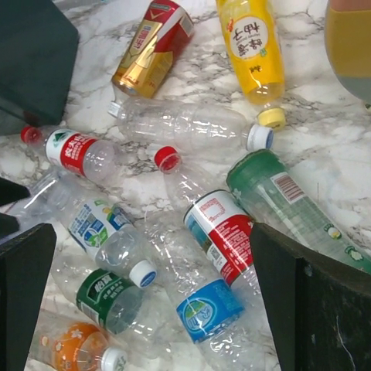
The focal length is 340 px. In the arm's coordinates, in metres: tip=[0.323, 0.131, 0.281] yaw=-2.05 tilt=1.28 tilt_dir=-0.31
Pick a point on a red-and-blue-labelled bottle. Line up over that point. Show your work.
Red-and-blue-labelled bottle: pixel (222, 228)
Spot straight below the gripper: (275, 279)
Gap right in the image: about -0.035 m
Gap up in the image: about 0.048 m
Image right, in the arm's axes = (cos(yaw), sin(yaw)) = (cos(-2.05), sin(-2.05)) = (-0.461, -0.887)
Image up, in the arm's axes = (-sin(yaw), cos(yaw)) = (0.887, -0.461)
Move = gap right * image right + gap up * image up = -0.035 * (-0.461, -0.887) + 0.048 * (0.887, -0.461) = (0.059, 0.009) m
New position = tip + move = (0.323, 0.131) + (0.059, 0.009) = (0.382, 0.140) m
Distance to move = sqrt(0.059^2 + 0.009^2) = 0.060 m
Lined up already (within 0.02 m)? 0.060 >= 0.02, so no
